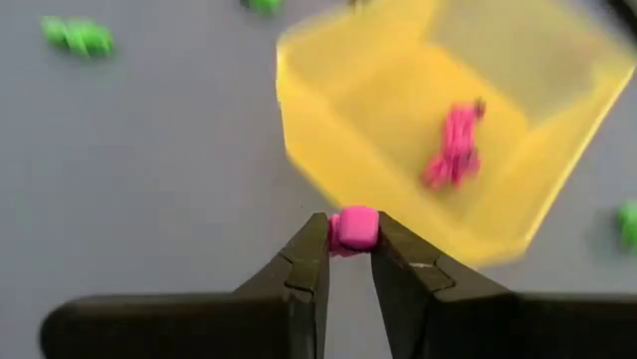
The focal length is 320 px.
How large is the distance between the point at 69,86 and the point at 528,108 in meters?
0.310

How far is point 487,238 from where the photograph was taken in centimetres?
14.4

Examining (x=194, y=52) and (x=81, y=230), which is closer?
(x=81, y=230)

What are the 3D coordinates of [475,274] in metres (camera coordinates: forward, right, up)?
(0.066, 0.032, -0.019)

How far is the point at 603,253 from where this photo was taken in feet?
0.671

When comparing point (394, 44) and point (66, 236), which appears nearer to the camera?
point (66, 236)

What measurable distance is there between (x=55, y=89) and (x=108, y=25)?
60mm

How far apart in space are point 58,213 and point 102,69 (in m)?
0.095

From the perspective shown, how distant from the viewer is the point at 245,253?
163mm

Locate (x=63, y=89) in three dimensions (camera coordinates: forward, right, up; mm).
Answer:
(187, -148, 53)

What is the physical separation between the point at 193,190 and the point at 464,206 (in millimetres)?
158

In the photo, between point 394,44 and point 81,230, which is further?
point 394,44

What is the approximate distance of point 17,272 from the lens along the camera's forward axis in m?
0.140

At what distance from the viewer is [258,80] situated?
0.217 m

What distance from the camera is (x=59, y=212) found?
0.155 m

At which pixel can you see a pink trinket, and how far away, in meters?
(355, 228), 0.092 meters

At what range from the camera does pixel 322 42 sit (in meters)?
0.161

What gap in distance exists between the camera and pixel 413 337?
72 millimetres

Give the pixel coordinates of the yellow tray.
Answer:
(388,115)
